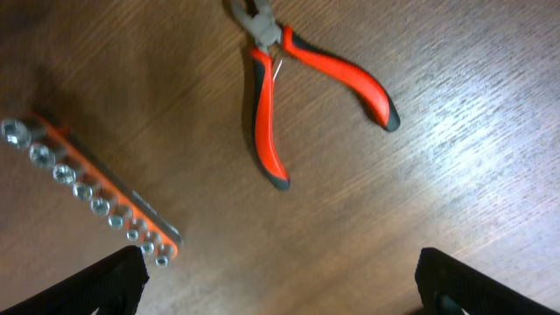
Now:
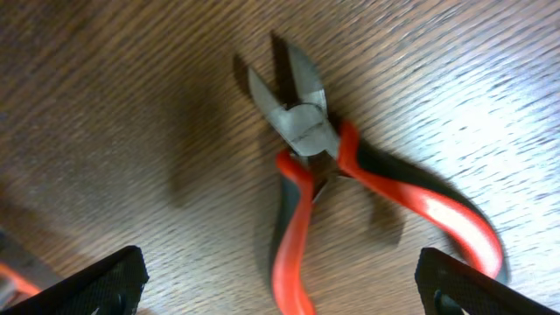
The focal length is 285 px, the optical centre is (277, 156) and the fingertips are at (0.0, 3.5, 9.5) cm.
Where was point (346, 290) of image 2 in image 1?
[307, 158]
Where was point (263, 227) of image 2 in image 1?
[246, 100]
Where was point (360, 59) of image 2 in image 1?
out of view
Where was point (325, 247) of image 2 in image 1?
[288, 122]
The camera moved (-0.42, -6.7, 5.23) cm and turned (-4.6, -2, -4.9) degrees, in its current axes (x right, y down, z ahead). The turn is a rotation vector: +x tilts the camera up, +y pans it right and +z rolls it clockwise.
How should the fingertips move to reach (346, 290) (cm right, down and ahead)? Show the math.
In image 1: (307, 158)
Lens distortion: small
With the camera's turn undone = (307, 158) rotated by (4.6, 2, 4.9) degrees = (318, 138)
Parallax in y = 138 − 290 = -152 px
Pixels from centre = 138 − 156 = -18 px
Depth = (focal length × move down − pixels from centre × move ahead) ÷ parallax = (285 × (-6.7) − (-18) × 5.23) ÷ (-152) = (-1909.5 − (-94.14)) ÷ (-152) = -1815.36 ÷ (-152) = 11.9 cm
Right of the camera = (x − centre x) × depth ÷ focal length = (346 − 277) × 11.9 ÷ 285 = 2.9 cm
Down from the camera = (y − centre y) × depth ÷ focal length = (290 − 156) × 11.9 ÷ 285 = 5.6 cm
Offset = (right, down, depth) − fingertips = (2.9, 5.6, 11.9) − (0.0, 3.5, 9.5) = (2.9, 2.1, 2.4) cm
Between the fingers? no
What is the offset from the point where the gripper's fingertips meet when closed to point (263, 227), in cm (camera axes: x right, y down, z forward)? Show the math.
In image 1: (246, 100)
Lens distortion: small
With the camera's turn undone = (246, 100) rotated by (4.6, 2, 4.9) degrees = (261, 74)
Parallax in y = 74 − 227 = -153 px
Pixels from centre = 74 − 156 = -82 px
Depth = (focal length × move down − pixels from centre × move ahead) ÷ parallax = (285 × (-6.7) − (-82) × 5.23) ÷ (-153) = (-1909.5 − (-428.86)) ÷ (-153) = -1480.64 ÷ (-153) = 9.7 cm
Right of the camera = (x − centre x) × depth ÷ focal length = (263 − 277) × 9.7 ÷ 285 = -0.5 cm
Down from the camera = (y − centre y) × depth ÷ focal length = (227 − 156) × 9.7 ÷ 285 = 2.4 cm
Offset = (right, down, depth) − fingertips = (-0.5, 2.4, 9.7) − (0.0, 3.5, 9.5) = (-0.5, -1.1, 0.2) cm
Between the fingers? maybe
